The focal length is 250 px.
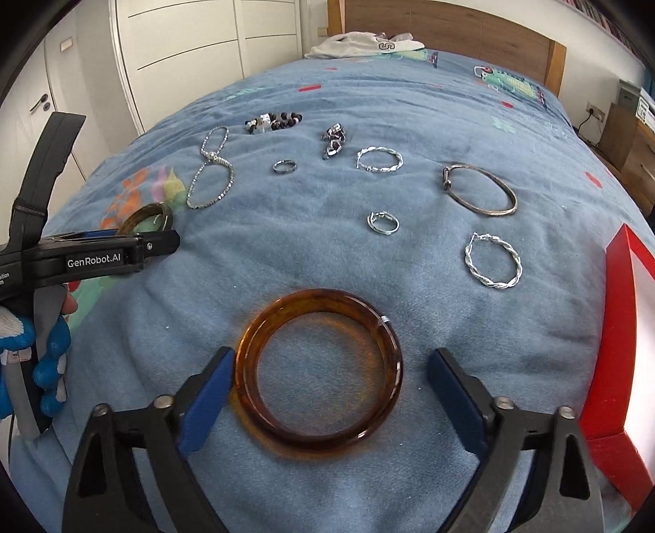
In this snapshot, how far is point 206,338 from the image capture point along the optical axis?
11.6 centimetres

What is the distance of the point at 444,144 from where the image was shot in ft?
0.701

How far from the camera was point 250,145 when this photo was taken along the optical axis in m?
0.226

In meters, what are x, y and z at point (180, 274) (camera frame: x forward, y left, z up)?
(0.140, 0.098, 0.003)

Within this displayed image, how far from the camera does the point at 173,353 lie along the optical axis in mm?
110

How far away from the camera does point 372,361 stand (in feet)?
0.350

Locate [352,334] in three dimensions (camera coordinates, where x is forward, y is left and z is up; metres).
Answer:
(0.116, -0.009, -0.026)

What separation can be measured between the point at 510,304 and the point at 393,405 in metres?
0.082

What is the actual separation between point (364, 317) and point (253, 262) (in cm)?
7.2

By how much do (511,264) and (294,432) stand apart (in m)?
0.147

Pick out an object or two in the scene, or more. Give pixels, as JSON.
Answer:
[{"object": "amber bangle", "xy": [319, 372]}, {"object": "red box", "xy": [614, 327]}, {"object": "small silver ring", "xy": [383, 223]}, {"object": "plain ring", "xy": [285, 165]}, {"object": "twisted silver hoop", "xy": [493, 260]}, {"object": "thin metal bangle", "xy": [479, 190]}]

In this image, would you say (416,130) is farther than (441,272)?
Yes

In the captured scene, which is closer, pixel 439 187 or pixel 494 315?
pixel 494 315

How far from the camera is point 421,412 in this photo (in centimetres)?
8.9

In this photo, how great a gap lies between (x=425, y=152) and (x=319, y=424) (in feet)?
0.747

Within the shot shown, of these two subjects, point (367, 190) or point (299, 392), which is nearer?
point (299, 392)

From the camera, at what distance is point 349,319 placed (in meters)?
0.120

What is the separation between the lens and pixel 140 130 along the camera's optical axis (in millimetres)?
675
